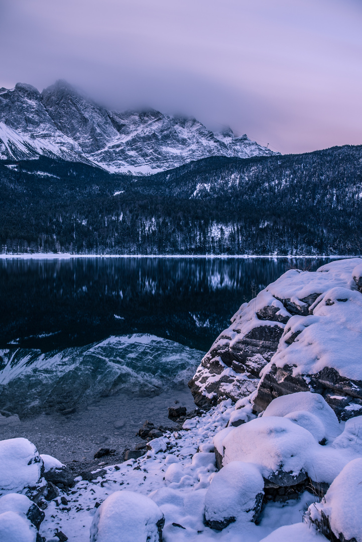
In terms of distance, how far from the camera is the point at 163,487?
17.5 feet

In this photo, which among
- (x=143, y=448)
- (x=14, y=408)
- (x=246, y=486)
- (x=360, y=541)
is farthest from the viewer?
(x=14, y=408)

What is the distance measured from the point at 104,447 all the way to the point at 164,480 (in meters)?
2.97

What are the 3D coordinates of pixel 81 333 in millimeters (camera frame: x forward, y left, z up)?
(19703, 6806, -4292)

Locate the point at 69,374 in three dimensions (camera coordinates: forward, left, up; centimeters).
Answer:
(1301, 501, -466)

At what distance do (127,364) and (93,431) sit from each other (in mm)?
5385

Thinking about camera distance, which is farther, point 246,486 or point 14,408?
point 14,408

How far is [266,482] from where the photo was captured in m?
4.15

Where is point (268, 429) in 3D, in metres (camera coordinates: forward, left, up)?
(4.66, -1.41, -2.56)

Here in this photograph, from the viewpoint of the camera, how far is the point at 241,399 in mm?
8727

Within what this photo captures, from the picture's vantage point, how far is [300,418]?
5.14 meters

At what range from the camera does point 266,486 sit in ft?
13.6

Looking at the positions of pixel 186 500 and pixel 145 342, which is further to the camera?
pixel 145 342

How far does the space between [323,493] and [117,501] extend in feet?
8.97

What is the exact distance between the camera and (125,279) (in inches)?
2040

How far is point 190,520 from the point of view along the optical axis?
13.8 feet

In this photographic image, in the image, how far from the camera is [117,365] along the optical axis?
14.1 m

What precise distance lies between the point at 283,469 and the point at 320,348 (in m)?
3.27

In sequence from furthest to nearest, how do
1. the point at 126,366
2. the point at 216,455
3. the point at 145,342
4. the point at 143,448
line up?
the point at 145,342 > the point at 126,366 > the point at 143,448 > the point at 216,455

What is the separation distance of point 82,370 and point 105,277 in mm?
43019

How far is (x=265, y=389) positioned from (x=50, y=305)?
26475mm

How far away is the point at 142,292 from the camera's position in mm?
37906

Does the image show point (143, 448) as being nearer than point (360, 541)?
No
